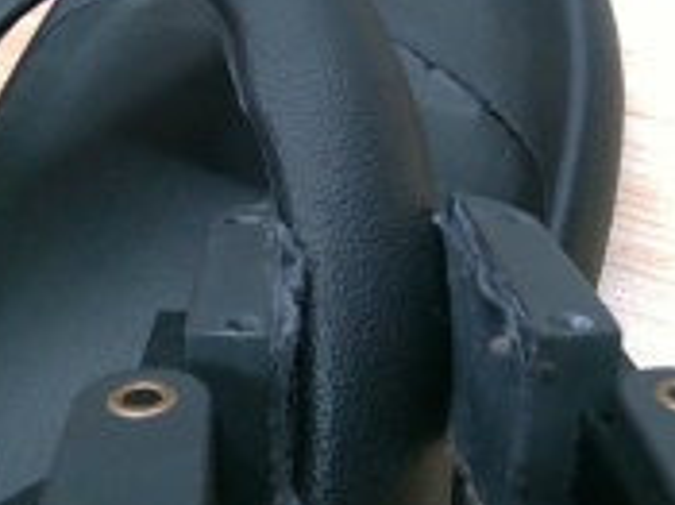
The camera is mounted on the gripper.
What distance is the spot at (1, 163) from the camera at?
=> 0.17 m
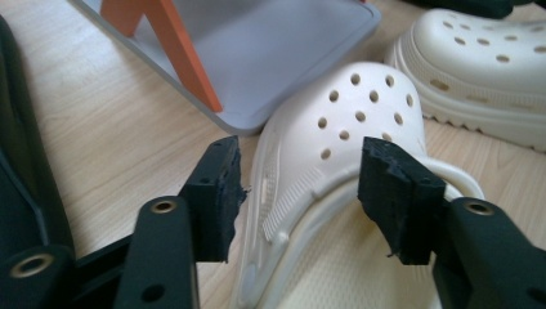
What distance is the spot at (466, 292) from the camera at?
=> 0.06 m
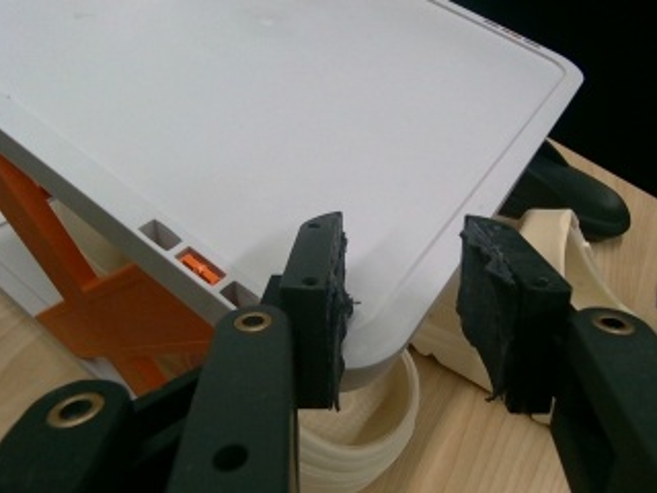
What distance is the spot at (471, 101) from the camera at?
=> 0.19 m
